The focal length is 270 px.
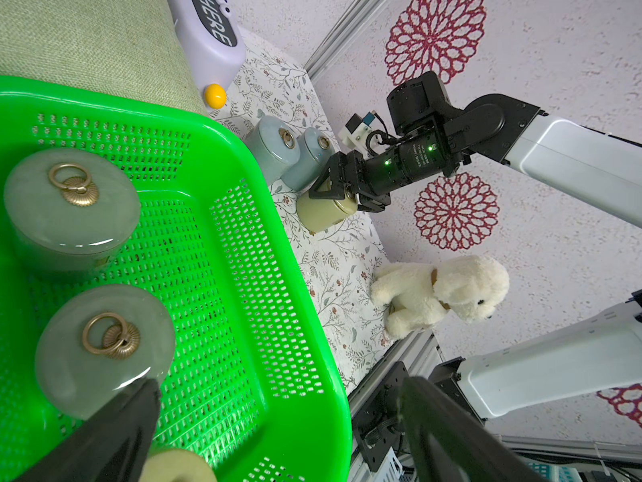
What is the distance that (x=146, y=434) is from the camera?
80 mm

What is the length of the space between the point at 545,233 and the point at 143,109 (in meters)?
0.724

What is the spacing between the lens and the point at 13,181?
0.145 m

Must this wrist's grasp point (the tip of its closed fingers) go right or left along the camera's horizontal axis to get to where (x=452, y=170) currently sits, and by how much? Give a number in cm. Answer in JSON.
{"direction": "right", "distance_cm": 17.5}

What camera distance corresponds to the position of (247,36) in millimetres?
578

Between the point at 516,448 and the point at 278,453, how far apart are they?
2.236ft

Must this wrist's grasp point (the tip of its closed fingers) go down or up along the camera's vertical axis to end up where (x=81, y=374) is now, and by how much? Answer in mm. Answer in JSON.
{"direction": "down", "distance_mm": 22}

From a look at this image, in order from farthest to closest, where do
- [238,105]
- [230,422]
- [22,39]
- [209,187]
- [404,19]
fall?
[404,19], [238,105], [209,187], [230,422], [22,39]

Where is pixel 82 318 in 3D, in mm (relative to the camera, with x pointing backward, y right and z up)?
(-148, -146, -45)

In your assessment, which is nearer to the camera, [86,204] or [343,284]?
[86,204]

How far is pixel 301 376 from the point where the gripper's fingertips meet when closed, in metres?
0.225

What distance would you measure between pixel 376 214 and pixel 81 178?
707mm

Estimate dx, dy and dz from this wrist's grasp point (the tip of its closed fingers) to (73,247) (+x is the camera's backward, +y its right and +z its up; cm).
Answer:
(-6.5, -15.2, 4.5)

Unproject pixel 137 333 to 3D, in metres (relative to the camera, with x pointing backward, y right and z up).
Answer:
(-0.164, -0.121, -0.057)

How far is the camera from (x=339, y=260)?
54.1 cm

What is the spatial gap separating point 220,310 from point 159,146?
184 mm

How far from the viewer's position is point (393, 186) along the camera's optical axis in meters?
0.408

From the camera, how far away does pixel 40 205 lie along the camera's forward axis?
0.147 m

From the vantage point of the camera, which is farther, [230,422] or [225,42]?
[225,42]

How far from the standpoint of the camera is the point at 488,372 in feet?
1.232

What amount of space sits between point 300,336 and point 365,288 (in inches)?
12.09

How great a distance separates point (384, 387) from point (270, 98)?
0.572 meters

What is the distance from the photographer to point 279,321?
30.8 centimetres

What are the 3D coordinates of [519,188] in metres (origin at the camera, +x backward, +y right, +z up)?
(-0.619, 0.408, 0.102)

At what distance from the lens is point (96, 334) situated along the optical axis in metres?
0.148

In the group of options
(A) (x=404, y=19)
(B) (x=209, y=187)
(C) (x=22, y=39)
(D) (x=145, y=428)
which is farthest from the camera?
(A) (x=404, y=19)

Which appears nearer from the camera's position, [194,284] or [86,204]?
[86,204]
